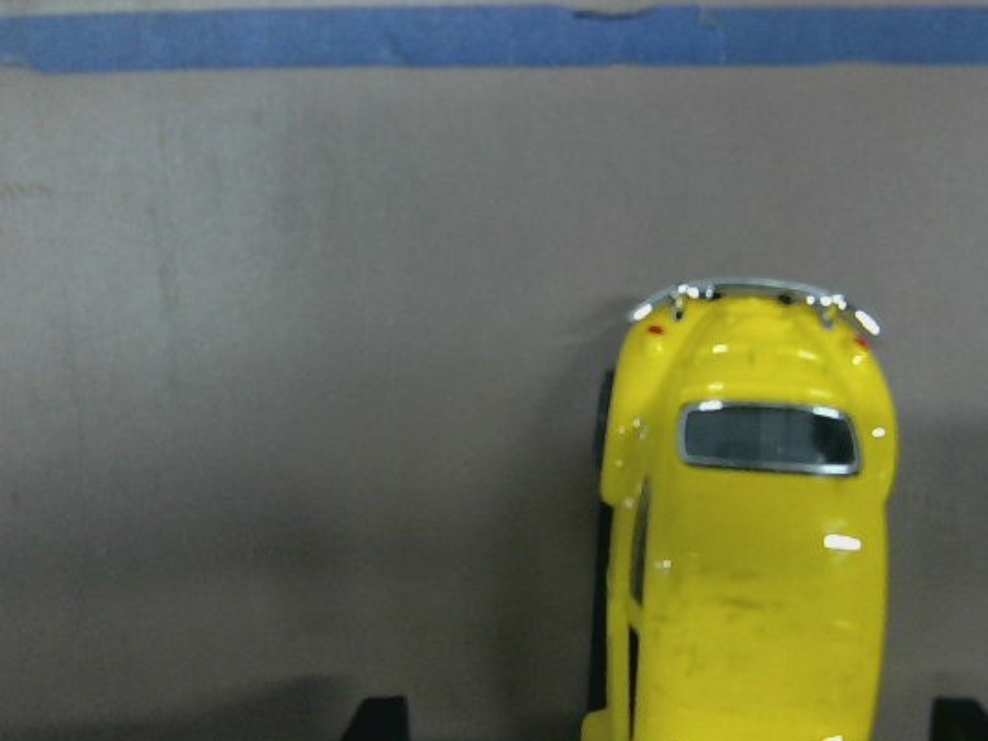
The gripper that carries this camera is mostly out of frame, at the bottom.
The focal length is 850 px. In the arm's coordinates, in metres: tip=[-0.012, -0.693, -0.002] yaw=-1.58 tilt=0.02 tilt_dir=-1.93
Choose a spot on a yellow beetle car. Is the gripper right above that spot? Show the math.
Yellow beetle car: at (747, 428)
Going straight down, the gripper lands at: (660, 720)
Gap right in the picture ≈ 0.010 m
Gap up in the picture ≈ 0.059 m
Picture right, in the arm's axes = (cos(yaw), sin(yaw)) = (cos(-1.58), sin(-1.58)) = (-0.009, -1.000)
Picture up, in the arm's axes = (-sin(yaw), cos(yaw)) = (1.000, -0.009)
Move = gap right · picture right + gap up · picture up = 0.010 · (-0.009, -1.000) + 0.059 · (1.000, -0.009) = (0.059, -0.011) m
Target = tip + move = (-0.012, -0.693) + (0.059, -0.011) = (0.047, -0.704) m
Length of the move = √(0.059² + (-0.011)²) = 0.060 m
Lined up (within 0.02 m)? 0.060 ≥ 0.02, so no
